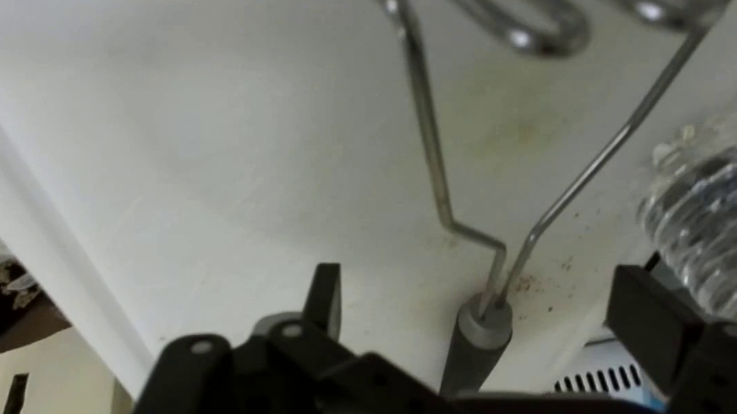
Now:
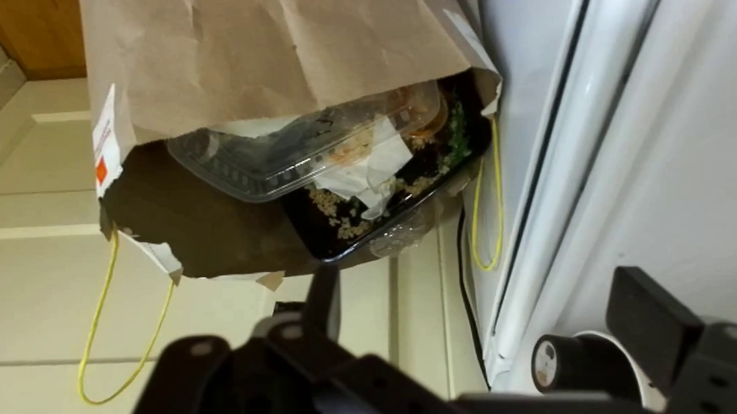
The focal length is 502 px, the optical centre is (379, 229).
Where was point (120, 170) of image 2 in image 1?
out of view
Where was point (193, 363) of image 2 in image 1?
on the gripper
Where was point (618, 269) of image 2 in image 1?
on the gripper
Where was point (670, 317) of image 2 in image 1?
on the gripper
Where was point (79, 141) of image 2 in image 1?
out of view
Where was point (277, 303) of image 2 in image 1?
[10, 380]
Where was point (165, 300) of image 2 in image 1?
out of view
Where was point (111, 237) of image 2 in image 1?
out of view
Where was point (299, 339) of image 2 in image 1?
on the gripper
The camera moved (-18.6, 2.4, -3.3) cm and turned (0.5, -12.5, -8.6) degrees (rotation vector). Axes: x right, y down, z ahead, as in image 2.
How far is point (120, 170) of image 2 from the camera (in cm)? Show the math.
Same point in image 1: out of view, so can't triangulate
Depth: about 29.6 cm
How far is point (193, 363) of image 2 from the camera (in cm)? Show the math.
Same point in image 1: it moves with the camera, so can't triangulate
Depth: about 10.2 cm
